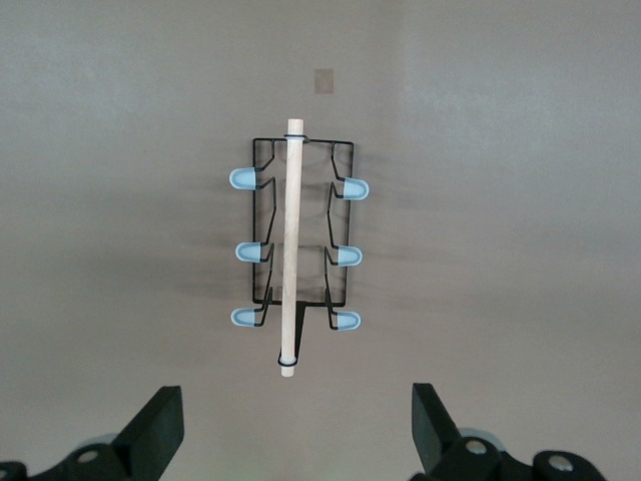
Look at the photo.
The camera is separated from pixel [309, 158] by 20.2 inches.
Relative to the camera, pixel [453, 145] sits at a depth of 19.9 inches.
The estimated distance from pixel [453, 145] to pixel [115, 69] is 17.5 inches.
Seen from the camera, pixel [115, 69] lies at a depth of 19.2 inches.
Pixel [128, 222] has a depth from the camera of 21.1 inches.
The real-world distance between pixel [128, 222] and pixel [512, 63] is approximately 21.5 inches.
